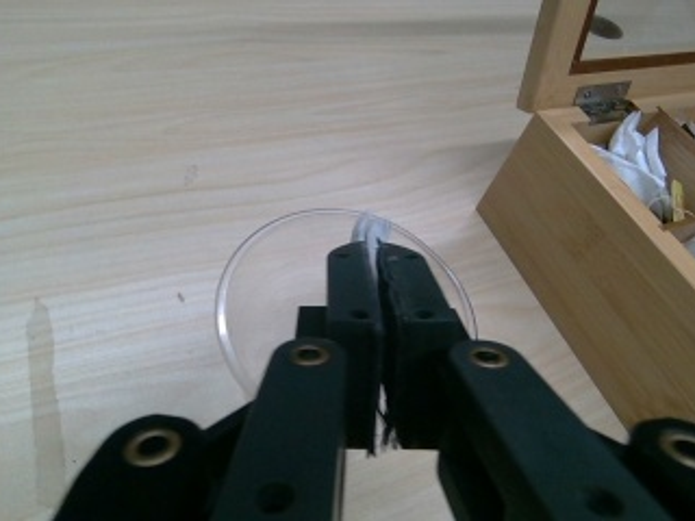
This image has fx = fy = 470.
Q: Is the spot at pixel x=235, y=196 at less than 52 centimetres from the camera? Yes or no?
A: yes
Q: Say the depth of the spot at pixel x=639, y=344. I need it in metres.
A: 0.21 metres
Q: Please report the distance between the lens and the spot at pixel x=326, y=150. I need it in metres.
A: 0.30 metres
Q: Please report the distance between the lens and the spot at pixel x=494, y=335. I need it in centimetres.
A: 25 centimetres
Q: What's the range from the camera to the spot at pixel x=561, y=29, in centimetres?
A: 22 centimetres
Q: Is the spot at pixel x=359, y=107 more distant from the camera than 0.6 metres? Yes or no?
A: no
